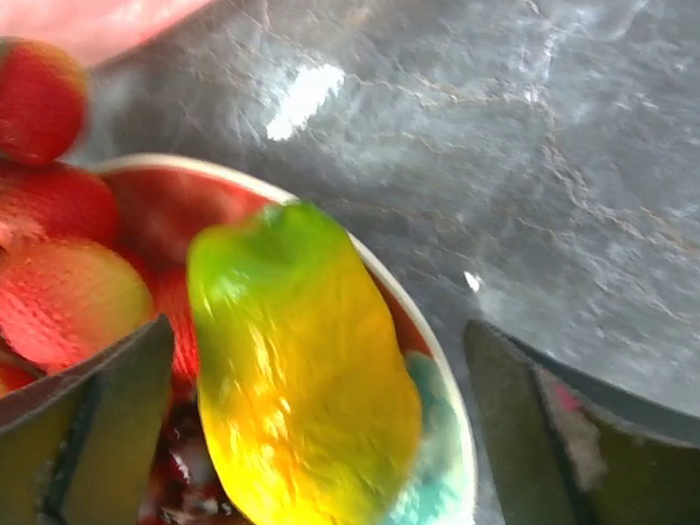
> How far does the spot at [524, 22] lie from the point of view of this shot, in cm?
From where the picture was taken, the spot at [524, 22] is about 14.7 cm away.
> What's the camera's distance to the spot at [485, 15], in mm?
The camera is separated from the spot at [485, 15] by 149 mm.
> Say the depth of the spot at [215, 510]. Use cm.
The z-distance from the camera to the spot at [215, 510] is 17.6 cm.
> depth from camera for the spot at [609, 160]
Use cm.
From where the picture was taken, the spot at [609, 160] is about 15.2 cm away.
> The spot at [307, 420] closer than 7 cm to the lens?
No
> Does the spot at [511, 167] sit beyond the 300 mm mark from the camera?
No
